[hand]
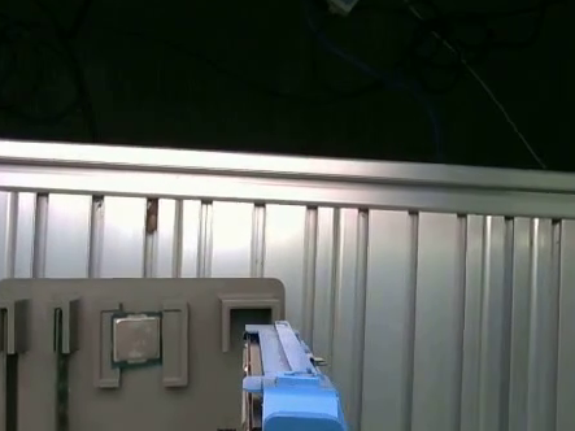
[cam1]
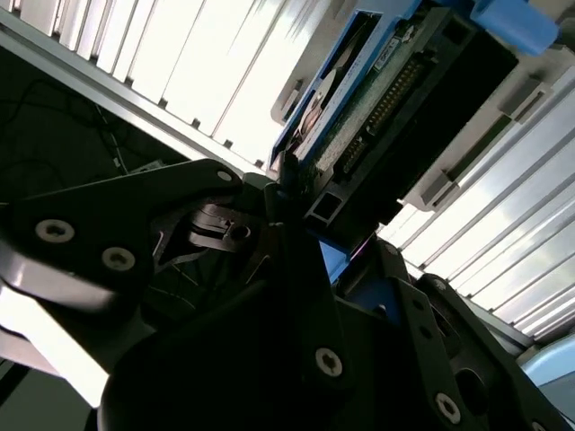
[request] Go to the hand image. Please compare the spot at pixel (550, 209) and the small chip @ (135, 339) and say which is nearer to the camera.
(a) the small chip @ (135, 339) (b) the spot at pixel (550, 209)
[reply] a
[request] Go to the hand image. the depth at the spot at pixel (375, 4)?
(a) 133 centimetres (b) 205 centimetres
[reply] a
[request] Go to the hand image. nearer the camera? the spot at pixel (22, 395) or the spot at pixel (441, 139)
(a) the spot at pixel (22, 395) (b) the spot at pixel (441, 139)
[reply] a
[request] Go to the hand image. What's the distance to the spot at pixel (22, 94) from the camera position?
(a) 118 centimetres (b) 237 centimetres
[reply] a
